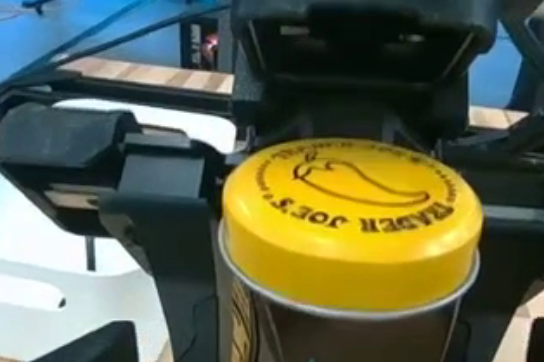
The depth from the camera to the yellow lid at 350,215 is 93 mm.
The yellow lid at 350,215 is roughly 45 mm across.
